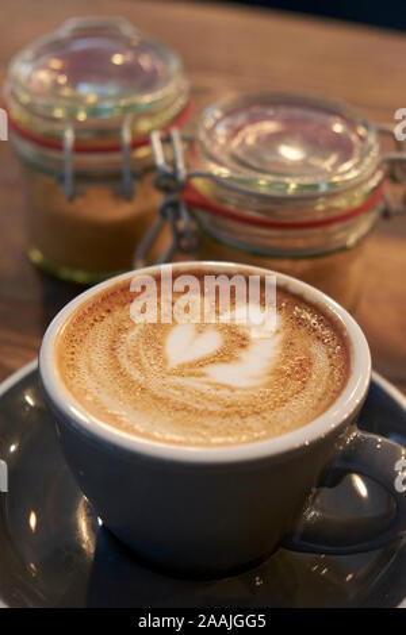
Q1. Which of these two is further from the camera: the cup rim, the jar lid at (286, 145)?
A1. the jar lid

Q2. Determine whether the coffee crema is positioned farther from the camera than the metal clasp at (169, 201).
A2. nope

Q3. Relative to the camera, is point (125, 391) farther off than point (138, 45)?
A3. nope

Q4. Depth of point (4, 507) from the viewer?
A4. around 377 mm

Q5. What distance is point (72, 530) from the camera at?
A5. around 375 mm

